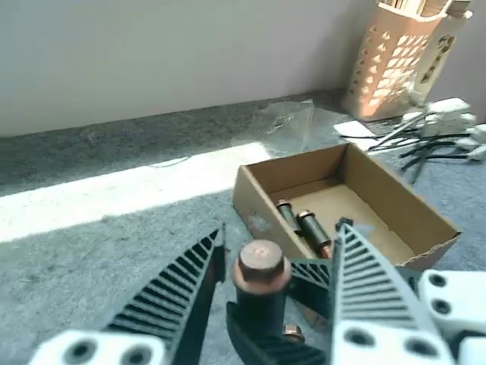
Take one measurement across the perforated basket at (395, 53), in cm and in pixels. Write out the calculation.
Actual size: about 15.9 cm
Edges: (366, 120), (409, 17)
Apparent size = sqrt((409 - 366)^2 + (120 - 17)^2) = 112 px
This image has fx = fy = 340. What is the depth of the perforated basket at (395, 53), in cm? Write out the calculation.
Depth = focal length * actual size / apparent size = 340 * 15.9 / 112 = 48.3 cm
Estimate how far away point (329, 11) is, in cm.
54.2
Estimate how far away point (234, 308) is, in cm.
12.7
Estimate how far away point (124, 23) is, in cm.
40.3
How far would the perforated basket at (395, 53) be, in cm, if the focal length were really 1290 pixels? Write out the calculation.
Depth = focal length * actual size / apparent size = 1290 * 15.9 / 112 = 183.1 cm
